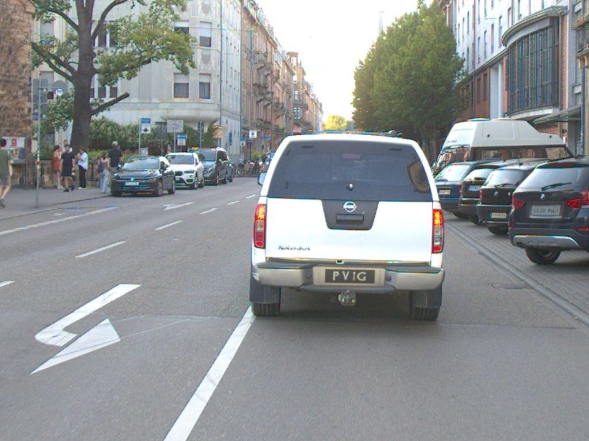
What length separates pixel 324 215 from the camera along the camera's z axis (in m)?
8.79

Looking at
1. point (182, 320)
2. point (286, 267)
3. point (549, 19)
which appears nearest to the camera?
point (286, 267)

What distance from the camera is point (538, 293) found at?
1233 centimetres

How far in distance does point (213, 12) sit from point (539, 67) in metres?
35.9

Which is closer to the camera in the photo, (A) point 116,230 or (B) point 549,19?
(A) point 116,230

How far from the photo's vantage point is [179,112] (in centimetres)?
7476

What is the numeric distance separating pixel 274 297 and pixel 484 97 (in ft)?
207

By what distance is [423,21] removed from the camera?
68.7 m

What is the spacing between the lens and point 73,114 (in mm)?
61777

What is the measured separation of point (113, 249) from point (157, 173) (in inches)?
866

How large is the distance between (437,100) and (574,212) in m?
55.5

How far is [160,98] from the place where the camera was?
75.5 m

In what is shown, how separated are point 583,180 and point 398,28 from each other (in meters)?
65.7

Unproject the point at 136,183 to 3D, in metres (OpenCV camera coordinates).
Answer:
(-5.74, -1.30, 37.69)

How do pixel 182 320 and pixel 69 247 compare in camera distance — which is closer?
pixel 182 320

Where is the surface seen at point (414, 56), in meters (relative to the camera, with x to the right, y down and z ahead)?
(8.00, -10.44, 67.20)

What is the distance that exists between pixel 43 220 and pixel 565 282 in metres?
14.9

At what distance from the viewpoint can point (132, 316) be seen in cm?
988

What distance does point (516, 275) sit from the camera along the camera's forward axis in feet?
46.5

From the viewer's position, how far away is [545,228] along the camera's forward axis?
14079mm

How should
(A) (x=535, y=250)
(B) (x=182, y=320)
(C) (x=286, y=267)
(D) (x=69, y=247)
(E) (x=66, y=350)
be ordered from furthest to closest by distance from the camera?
(D) (x=69, y=247) → (A) (x=535, y=250) → (B) (x=182, y=320) → (C) (x=286, y=267) → (E) (x=66, y=350)

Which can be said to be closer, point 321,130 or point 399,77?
point 321,130

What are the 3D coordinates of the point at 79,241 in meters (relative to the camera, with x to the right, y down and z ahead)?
(-3.79, 0.34, 18.35)
